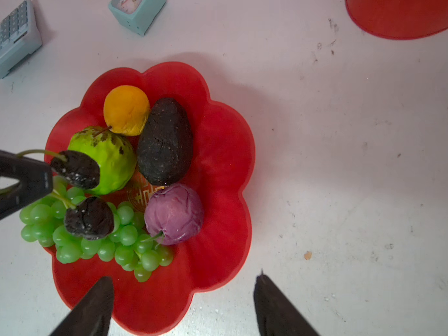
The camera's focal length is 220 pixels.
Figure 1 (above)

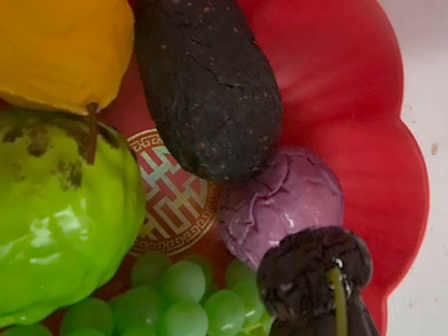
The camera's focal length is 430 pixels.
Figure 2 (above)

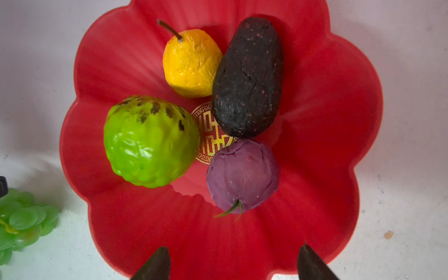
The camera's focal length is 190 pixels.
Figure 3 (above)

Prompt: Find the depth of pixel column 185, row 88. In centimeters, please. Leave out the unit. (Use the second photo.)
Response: 17.7

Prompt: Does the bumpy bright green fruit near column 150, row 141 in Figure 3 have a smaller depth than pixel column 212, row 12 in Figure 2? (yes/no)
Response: Yes.

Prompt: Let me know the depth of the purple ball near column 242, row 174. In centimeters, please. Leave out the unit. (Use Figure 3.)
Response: 13.6

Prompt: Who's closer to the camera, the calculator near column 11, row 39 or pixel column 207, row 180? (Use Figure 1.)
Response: pixel column 207, row 180

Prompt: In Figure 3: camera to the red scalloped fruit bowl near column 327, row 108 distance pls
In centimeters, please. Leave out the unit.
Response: 14.9

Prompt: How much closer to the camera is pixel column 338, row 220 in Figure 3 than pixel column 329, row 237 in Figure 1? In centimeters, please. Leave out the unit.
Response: 9.4

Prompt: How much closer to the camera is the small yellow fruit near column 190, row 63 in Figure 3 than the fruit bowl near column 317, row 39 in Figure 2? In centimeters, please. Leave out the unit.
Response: 6.1

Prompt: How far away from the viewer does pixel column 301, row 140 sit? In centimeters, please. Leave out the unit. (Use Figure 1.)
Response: 24.1

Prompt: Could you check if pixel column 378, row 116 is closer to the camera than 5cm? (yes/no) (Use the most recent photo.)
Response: No.

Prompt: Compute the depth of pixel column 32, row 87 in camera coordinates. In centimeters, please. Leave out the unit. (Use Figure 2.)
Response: 16.0

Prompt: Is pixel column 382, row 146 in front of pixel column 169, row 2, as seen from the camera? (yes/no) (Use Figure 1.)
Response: Yes.

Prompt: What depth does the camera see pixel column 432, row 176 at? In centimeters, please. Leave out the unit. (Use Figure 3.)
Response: 15.2

